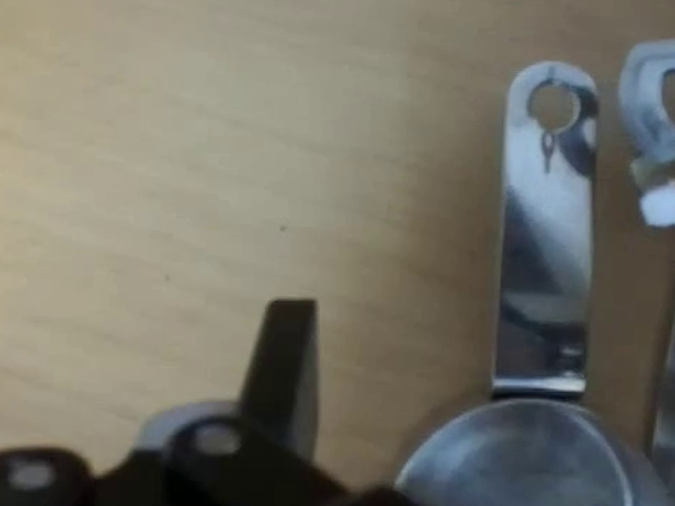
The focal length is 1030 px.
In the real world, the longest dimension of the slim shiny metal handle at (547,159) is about 0.064 m.
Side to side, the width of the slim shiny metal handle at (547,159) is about 0.017 m.
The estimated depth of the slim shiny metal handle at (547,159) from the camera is 0.196 m.
